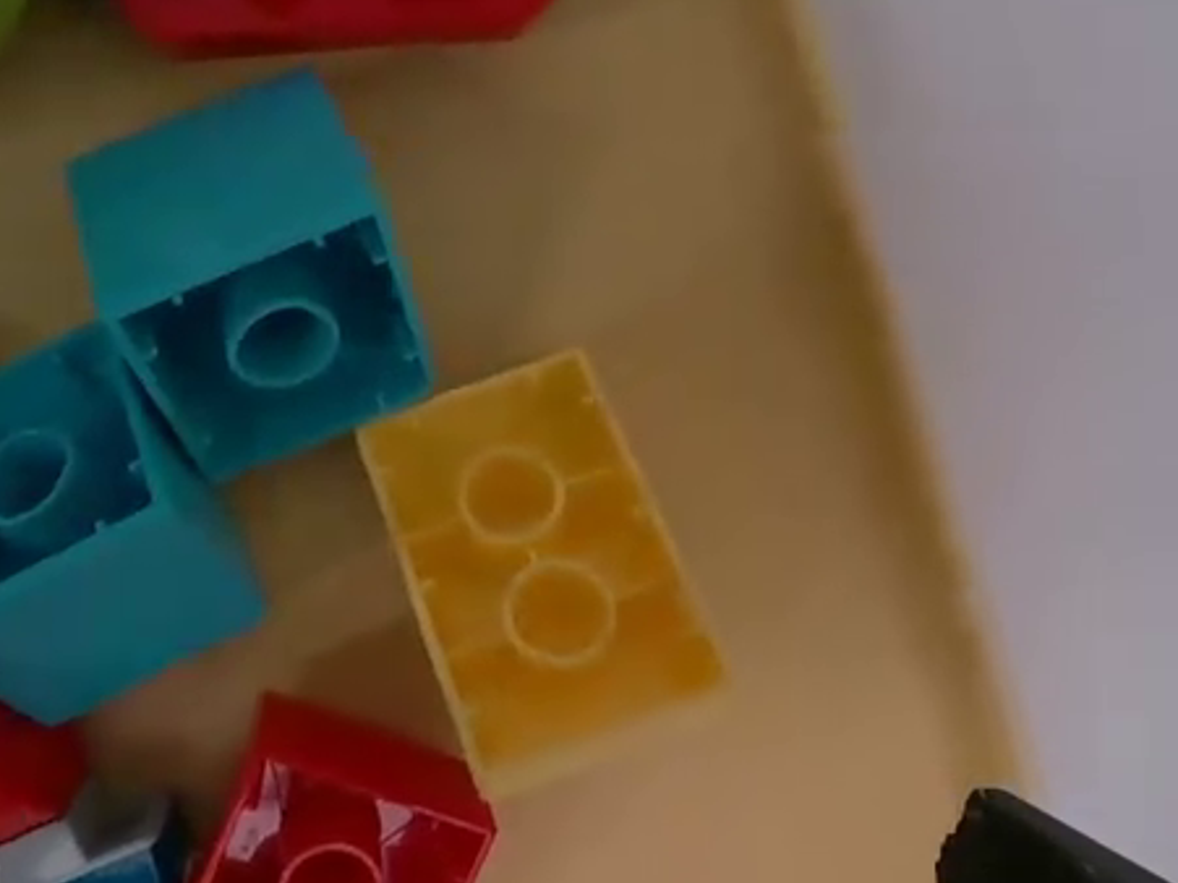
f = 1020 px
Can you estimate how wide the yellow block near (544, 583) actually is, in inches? 1.3 inches
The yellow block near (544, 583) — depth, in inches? 4.9 inches
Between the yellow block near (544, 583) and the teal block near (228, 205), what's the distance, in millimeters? 57 millimeters
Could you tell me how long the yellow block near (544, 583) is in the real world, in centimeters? 4.8 centimeters
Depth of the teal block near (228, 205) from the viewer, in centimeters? 11.1 centimeters
